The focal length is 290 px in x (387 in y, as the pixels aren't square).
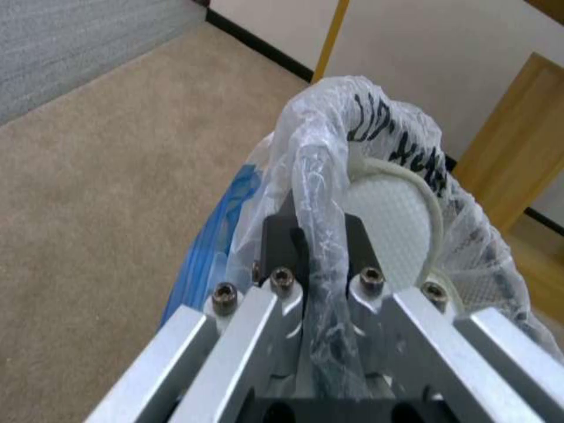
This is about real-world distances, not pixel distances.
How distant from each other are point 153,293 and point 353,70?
1.165 m

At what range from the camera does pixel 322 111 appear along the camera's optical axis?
12.2 cm

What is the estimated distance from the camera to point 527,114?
2.957ft

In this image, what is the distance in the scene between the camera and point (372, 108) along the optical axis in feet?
0.500

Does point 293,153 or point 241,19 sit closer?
point 293,153

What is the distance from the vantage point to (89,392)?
0.365 meters

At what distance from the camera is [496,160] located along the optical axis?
0.970 meters

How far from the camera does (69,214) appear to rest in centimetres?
49.9

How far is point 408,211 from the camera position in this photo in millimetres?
153

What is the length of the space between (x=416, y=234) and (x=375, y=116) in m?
0.053

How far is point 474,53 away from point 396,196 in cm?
140.3

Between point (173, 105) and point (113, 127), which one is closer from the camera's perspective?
point (113, 127)

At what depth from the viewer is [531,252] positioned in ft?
3.115

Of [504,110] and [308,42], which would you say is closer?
[504,110]

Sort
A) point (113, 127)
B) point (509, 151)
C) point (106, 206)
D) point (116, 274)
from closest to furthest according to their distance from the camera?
1. point (116, 274)
2. point (106, 206)
3. point (113, 127)
4. point (509, 151)

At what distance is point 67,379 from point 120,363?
0.060 m

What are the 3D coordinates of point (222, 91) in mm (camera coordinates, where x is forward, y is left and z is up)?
(984, 198, 310)

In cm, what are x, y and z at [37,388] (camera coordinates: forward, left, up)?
(34.8, 30.1, -16.7)

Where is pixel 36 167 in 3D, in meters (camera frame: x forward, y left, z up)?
(0.529, 0.460, 0.062)

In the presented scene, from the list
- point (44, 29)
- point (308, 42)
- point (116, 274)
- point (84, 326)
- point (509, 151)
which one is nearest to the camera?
point (84, 326)

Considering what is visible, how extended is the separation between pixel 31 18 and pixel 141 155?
53.0 centimetres

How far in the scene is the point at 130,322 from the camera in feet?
1.424

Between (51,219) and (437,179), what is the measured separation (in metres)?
0.578
